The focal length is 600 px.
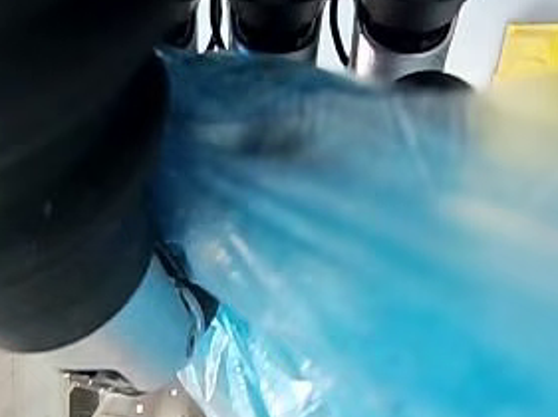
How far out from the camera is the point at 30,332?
0.083 m

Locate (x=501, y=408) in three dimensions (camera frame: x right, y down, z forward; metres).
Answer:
(0.027, 0.024, 0.076)

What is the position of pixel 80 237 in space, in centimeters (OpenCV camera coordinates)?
(-2.5, 0.4, 7.4)

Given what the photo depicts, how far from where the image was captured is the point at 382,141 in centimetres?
9.3

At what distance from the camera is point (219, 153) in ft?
0.308

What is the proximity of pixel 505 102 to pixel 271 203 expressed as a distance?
0.037m

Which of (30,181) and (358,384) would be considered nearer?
(30,181)

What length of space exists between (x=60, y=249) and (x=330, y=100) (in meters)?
0.049

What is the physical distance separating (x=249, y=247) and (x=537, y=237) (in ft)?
0.132

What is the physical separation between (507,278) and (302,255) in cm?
2.8

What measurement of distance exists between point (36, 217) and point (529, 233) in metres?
0.062

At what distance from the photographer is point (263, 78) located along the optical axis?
96mm

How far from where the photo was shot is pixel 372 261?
84 millimetres

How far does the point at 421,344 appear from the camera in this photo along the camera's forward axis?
3.13 inches

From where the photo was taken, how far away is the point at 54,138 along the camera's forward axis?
6.1 centimetres

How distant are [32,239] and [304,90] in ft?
0.161

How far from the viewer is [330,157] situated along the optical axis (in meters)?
0.092

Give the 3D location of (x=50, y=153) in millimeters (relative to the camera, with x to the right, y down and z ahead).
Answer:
(-24, -6, 62)

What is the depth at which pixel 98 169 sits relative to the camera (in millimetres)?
69
